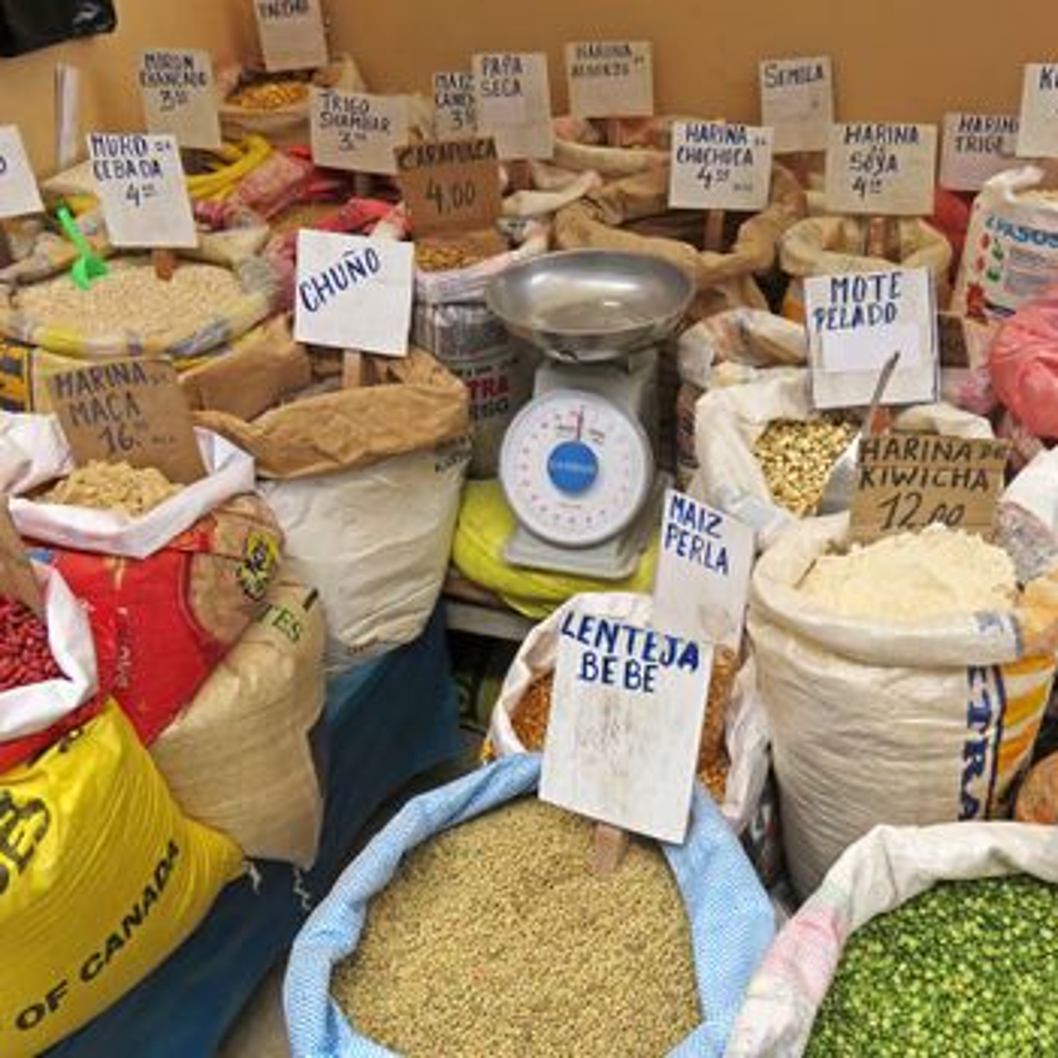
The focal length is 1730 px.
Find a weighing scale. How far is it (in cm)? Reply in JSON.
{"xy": [587, 406], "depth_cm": 222.5}
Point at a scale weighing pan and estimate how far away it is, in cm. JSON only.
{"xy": [590, 303], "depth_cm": 244.0}
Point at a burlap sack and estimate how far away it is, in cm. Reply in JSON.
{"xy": [654, 210], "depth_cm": 280.3}
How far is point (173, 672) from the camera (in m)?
2.02
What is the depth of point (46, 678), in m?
1.85
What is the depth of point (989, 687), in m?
1.75
